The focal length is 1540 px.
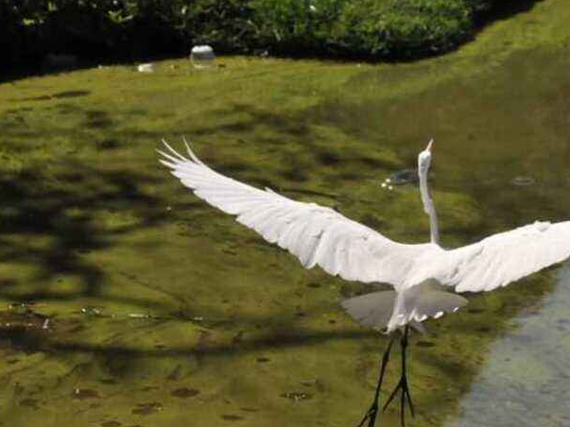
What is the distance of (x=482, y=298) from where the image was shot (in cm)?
601

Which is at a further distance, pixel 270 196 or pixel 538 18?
pixel 538 18

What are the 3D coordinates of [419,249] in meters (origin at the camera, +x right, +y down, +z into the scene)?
(0.40, 0.11, 4.59)

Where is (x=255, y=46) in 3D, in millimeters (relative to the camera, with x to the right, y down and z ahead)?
(-177, -1008, 9336)

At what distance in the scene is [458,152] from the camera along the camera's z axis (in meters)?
7.71

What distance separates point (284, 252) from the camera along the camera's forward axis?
640cm

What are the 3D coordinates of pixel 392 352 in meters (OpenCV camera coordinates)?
(0.38, 0.50, 5.50)

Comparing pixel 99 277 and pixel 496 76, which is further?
pixel 496 76

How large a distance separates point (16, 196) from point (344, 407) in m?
2.37

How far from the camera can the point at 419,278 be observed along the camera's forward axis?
4333 mm

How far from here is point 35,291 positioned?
19.3 feet

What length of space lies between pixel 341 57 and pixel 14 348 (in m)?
4.35

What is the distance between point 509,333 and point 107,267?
1620mm

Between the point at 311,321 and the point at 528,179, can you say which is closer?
the point at 311,321

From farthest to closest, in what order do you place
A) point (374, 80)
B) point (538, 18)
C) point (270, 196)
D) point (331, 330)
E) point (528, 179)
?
point (538, 18)
point (374, 80)
point (528, 179)
point (331, 330)
point (270, 196)

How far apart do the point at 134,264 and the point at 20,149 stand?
1.55 metres

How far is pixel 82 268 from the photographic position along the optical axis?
612 centimetres

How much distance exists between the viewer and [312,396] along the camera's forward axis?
5.12 metres

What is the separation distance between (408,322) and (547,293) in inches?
73.3

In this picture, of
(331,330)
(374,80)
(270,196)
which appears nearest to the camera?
(270,196)

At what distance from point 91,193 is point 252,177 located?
0.77 metres

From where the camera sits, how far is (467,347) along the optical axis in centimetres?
554

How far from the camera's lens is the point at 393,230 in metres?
6.57
